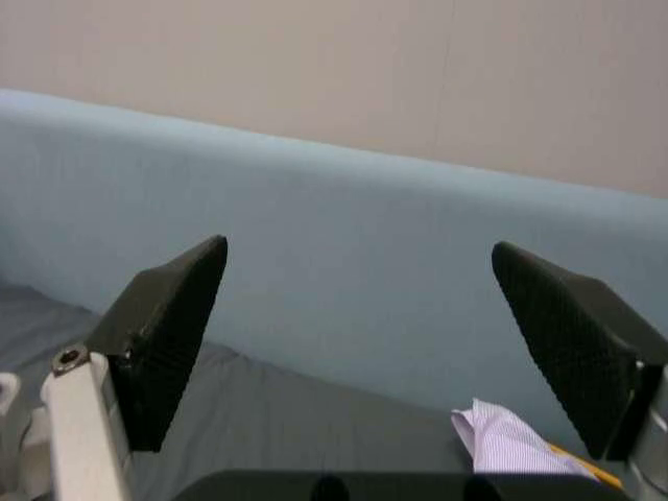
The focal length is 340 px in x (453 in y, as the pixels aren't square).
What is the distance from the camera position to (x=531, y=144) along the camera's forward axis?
707 millimetres

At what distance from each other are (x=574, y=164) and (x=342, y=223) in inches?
19.43

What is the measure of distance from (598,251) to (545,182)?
13.1cm

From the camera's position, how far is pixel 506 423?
516mm

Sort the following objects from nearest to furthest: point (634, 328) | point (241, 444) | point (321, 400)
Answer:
1. point (634, 328)
2. point (241, 444)
3. point (321, 400)

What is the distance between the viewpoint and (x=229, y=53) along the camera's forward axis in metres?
0.766

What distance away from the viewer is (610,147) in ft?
2.244

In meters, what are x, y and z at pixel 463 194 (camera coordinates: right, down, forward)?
(0.256, -0.083, 0.646)

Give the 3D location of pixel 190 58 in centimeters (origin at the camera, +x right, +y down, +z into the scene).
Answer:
(-32.2, -33.7, 78.5)

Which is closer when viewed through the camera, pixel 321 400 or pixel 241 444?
pixel 241 444

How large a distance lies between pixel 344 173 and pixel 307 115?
0.560 ft

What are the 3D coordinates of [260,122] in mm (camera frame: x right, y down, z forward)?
(-162, -228, 794)

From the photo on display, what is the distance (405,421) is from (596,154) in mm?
564

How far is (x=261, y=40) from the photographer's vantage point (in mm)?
748

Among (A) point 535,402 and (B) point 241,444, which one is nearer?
(B) point 241,444

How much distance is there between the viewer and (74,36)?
32.17 inches

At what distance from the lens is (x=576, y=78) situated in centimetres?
66.4

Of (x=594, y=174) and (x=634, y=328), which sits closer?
(x=634, y=328)

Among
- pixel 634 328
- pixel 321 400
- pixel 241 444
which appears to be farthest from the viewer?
pixel 321 400

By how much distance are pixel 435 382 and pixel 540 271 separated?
0.669 m

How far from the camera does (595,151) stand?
69.1cm

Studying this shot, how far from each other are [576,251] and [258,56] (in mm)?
710

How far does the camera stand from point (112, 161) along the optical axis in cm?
75.2
